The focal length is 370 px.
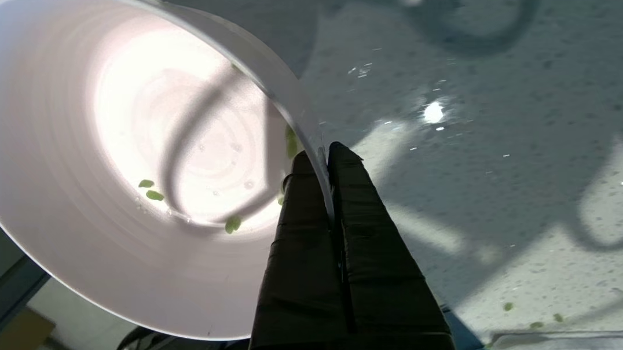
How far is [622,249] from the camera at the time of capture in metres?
0.20

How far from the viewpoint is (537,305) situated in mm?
232

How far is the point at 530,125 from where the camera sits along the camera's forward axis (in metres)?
0.18

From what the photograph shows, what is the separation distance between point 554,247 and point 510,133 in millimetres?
78

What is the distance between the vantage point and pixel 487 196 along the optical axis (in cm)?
19.9

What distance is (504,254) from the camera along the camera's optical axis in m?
0.22

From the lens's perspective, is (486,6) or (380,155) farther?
(380,155)

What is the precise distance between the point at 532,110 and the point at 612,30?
0.04 m

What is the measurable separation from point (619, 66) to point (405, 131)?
89 millimetres

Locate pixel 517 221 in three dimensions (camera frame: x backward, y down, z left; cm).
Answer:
(-20.4, 2.5, -11.1)

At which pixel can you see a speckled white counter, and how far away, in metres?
[507, 167], 0.189 metres

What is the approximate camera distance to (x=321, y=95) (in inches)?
7.21

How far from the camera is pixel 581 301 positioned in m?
0.23

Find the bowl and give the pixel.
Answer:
[72, 137]

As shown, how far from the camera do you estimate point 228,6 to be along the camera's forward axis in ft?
0.55

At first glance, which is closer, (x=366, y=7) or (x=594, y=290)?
(x=366, y=7)

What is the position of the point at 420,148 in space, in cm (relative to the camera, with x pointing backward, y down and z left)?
(-19.0, -1.3, -5.5)

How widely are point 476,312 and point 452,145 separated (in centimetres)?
12.5

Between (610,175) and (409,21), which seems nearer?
(409,21)
